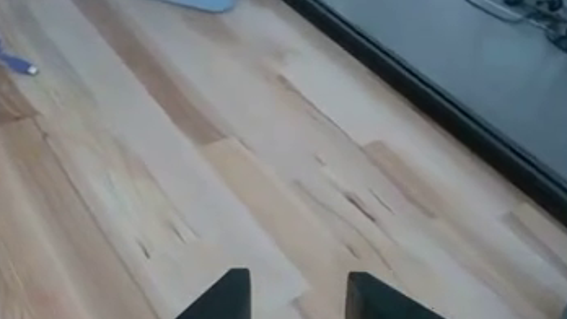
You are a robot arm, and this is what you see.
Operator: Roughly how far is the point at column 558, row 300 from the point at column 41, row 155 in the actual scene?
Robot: about 388 mm
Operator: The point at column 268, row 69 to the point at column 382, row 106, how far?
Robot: about 116 mm
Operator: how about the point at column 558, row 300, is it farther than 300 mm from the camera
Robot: yes
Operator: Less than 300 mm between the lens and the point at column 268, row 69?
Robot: no
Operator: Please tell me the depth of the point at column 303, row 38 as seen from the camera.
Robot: about 588 mm
